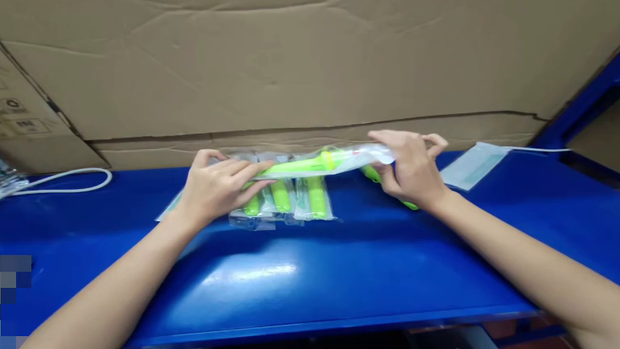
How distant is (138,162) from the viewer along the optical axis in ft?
1.68

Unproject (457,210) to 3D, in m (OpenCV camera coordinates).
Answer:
(0.178, 0.061, 0.320)

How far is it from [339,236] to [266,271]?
4.65 inches

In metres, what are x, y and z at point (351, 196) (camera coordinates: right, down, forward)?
(0.067, 0.050, 0.421)

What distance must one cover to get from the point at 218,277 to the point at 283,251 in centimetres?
9.0

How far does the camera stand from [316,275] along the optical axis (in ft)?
0.94

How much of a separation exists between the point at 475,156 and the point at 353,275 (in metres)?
0.43

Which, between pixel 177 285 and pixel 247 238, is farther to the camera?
pixel 247 238

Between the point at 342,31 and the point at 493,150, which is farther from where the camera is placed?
the point at 493,150

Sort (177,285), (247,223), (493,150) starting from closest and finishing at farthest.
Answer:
(177,285), (247,223), (493,150)

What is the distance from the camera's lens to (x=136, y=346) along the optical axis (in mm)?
208

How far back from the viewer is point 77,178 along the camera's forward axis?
0.46 m

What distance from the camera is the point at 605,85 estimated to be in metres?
0.50

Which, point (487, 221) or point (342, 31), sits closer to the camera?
point (487, 221)

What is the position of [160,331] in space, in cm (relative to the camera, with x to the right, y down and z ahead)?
(-15.2, 21.0, 22.1)

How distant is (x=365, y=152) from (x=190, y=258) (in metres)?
0.28

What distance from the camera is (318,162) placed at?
0.32 m

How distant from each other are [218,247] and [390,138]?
0.928ft

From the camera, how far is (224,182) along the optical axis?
0.28 m

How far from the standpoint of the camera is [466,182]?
0.47 m

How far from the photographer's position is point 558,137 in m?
0.58

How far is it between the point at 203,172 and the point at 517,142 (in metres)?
0.65

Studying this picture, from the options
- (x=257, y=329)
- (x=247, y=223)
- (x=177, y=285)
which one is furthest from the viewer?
(x=247, y=223)
